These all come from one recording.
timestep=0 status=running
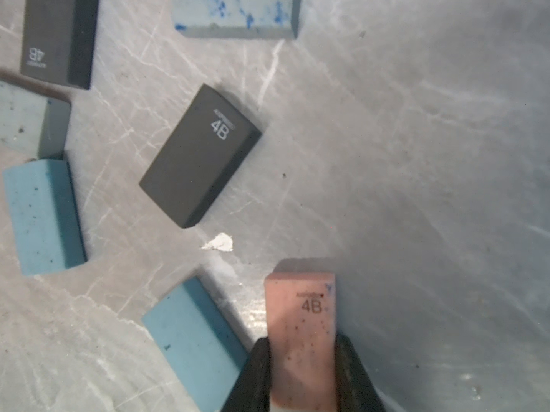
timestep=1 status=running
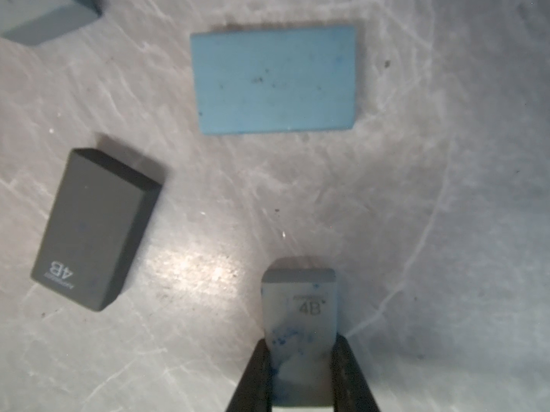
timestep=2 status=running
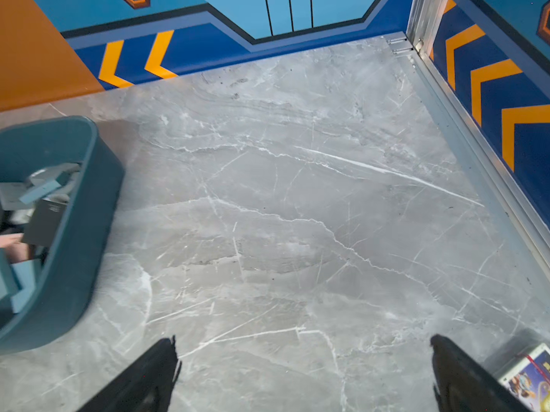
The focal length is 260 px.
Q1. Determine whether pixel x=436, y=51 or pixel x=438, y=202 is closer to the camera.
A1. Of the two, pixel x=436, y=51 and pixel x=438, y=202, the one nearest the camera is pixel x=438, y=202.

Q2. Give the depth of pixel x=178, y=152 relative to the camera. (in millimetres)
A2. The camera sees pixel x=178, y=152 at a depth of 379 mm.

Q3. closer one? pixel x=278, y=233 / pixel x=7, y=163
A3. Depth-wise, of pixel x=278, y=233 and pixel x=7, y=163, the nearer is pixel x=278, y=233.

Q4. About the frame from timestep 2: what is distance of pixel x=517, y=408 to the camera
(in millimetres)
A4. The range from the camera to pixel x=517, y=408 is 56 mm.

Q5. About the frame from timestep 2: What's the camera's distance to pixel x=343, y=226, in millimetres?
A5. From where the picture was taken, pixel x=343, y=226 is about 281 mm away.

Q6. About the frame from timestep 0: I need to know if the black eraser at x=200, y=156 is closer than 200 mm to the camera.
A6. Yes.

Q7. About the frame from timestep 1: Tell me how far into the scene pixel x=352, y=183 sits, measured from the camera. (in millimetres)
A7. The picture puts pixel x=352, y=183 at a depth of 83 mm.

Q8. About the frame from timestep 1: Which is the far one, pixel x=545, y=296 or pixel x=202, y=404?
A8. Of pixel x=545, y=296 and pixel x=202, y=404, the more remote from the camera is pixel x=202, y=404.

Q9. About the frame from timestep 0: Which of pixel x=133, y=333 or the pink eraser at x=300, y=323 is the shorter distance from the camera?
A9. Of pixel x=133, y=333 and the pink eraser at x=300, y=323, the camera is closer to the pink eraser at x=300, y=323.

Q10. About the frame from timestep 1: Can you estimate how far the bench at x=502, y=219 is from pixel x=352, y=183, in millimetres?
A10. Pixel x=352, y=183 and the bench at x=502, y=219 sit about 52 mm from each other.

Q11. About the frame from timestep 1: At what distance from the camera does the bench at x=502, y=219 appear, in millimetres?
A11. The depth of the bench at x=502, y=219 is 78 mm.

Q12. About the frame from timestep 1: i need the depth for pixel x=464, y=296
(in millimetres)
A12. The distance from the camera to pixel x=464, y=296 is 85 mm.

